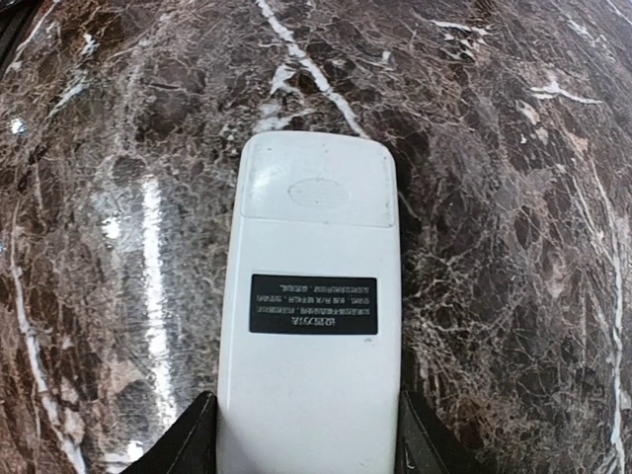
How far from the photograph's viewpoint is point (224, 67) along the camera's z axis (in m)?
0.15

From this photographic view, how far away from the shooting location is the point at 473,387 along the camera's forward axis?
105 mm

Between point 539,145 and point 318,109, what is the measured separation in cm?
11.3

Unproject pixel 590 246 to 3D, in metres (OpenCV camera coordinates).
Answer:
(0.135, 0.004, 0.122)

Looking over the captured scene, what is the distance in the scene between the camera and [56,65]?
15.8cm

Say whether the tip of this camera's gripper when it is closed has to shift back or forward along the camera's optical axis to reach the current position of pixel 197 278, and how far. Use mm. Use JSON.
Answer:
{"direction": "forward", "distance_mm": 24}

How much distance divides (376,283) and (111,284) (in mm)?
99

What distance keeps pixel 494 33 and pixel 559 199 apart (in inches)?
4.70

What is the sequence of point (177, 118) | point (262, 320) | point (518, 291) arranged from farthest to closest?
point (177, 118) > point (518, 291) > point (262, 320)

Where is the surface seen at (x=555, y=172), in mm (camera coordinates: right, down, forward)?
(123, -32, 134)

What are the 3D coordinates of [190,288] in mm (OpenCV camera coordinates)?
(-42, 18, 116)

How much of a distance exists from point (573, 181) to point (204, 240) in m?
0.17

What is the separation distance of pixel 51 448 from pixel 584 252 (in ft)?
0.82

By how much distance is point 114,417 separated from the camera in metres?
0.10

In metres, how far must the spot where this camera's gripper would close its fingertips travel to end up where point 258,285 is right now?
0.04

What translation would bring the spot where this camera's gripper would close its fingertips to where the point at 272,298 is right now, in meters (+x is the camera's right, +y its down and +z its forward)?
(-0.010, -0.035, 0.001)

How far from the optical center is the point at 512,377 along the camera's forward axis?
10.6cm

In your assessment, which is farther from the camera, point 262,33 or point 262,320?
point 262,33

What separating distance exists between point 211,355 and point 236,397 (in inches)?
1.10

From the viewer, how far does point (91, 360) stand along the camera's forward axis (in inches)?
4.18

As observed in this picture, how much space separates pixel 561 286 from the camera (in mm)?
116

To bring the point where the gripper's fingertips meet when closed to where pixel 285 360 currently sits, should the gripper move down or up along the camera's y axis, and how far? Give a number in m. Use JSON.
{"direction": "up", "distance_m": 0.018}

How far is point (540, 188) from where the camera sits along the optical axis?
0.13m

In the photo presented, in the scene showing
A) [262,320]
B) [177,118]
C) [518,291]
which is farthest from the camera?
[177,118]

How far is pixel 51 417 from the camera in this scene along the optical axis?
0.10 metres

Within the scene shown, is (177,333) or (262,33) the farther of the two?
(262,33)
